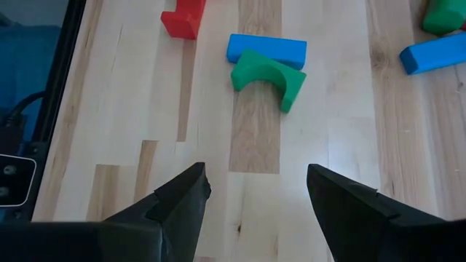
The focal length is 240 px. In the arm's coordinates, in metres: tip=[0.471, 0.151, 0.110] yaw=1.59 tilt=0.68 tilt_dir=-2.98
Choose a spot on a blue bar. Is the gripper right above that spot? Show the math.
Blue bar: pixel (266, 49)
Going straight down, the gripper lands at: (263, 188)
Offset right in the image ≈ 0.007 m
Offset up in the image ≈ 0.130 m
Image right, in the arm's axes = (cos(yaw), sin(yaw)) = (cos(1.59), sin(1.59)) = (-0.019, 1.000)
Image up, in the arm's axes = (-sin(yaw), cos(yaw)) = (-1.000, -0.019)
Move = offset right × image right + offset up × image up = 0.007 × (-0.019, 1.000) + 0.130 × (-1.000, -0.019) = (-0.130, 0.005) m
Target = tip + move = (0.471, 0.151) + (-0.130, 0.005) = (0.341, 0.156) m
Length of the move = √((-0.130)² + 0.005²) = 0.130 m
Lined up (within 0.02 m)? 0.130 ≥ 0.02, so no
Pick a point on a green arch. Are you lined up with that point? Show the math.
Green arch: pixel (267, 72)
Going straight down, the gripper lands at: (263, 188)
Offset right in the image ≈ 0.007 m
Offset up in the image ≈ 0.104 m
Image right, in the arm's axes = (cos(yaw), sin(yaw)) = (cos(1.59), sin(1.59)) = (-0.019, 1.000)
Image up, in the arm's axes = (-sin(yaw), cos(yaw)) = (-1.000, -0.019)
Move = offset right × image right + offset up × image up = 0.007 × (-0.019, 1.000) + 0.104 × (-1.000, -0.019) = (-0.104, 0.005) m
Target = tip + move = (0.471, 0.151) + (-0.104, 0.005) = (0.367, 0.156) m
Length of the move = √((-0.104)² + 0.005²) = 0.104 m
Lined up (within 0.02 m)? 0.104 ≥ 0.02, so no
